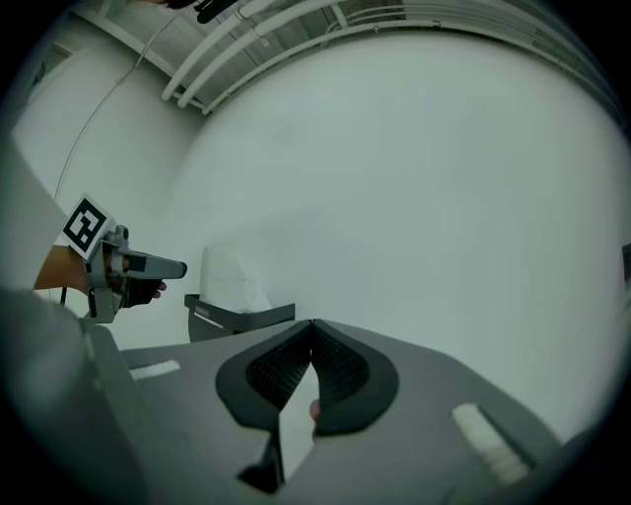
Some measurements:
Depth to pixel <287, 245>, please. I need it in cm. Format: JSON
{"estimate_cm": 27.1}
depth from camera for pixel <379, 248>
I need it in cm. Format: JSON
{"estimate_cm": 21.0}
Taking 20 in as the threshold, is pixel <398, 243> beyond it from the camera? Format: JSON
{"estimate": false}
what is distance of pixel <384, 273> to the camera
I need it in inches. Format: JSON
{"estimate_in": 7.9}
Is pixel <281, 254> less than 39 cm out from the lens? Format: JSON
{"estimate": true}
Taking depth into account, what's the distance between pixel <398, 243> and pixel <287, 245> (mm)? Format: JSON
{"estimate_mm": 187}
